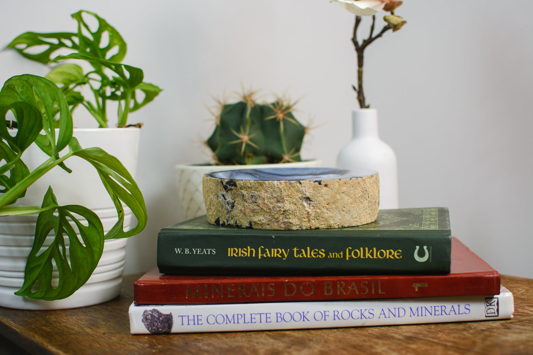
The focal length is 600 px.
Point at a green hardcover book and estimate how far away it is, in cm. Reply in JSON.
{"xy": [312, 248], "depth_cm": 43.3}
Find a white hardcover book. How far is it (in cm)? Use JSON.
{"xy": [316, 313], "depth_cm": 43.4}
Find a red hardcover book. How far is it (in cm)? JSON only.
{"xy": [319, 288], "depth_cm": 43.4}
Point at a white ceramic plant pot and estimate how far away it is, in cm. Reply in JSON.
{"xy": [194, 182], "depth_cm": 58.7}
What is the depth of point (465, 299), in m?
0.433
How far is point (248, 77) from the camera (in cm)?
74.9
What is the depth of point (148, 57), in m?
0.660
